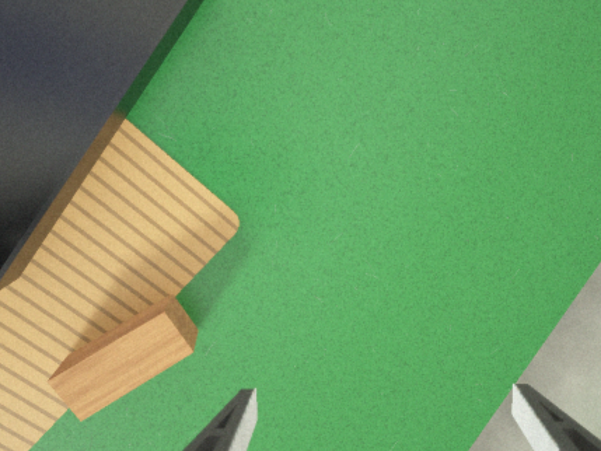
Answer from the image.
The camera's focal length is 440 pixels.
remaining stroke from the fingertips to the block at (125, 357) (cm) = 10.4
wrist-cam end effector alignment to the surface at (48, 34) (cm) = 18.2 to the left, 15.2 up
the surface at (503, 108) vertical alignment error from the gripper axis, hand camera (cm) = 11.8 up
distance, fingertips to the surface at (328, 55) (cm) = 21.8
the block at (125, 357) lateral position vs fingertips (cm) = 14.4 to the left
remaining end effector advance to the surface at (503, 108) (cm) = 19.0
sideways alignment to the surface at (503, 108) (cm) = 10.2 to the right
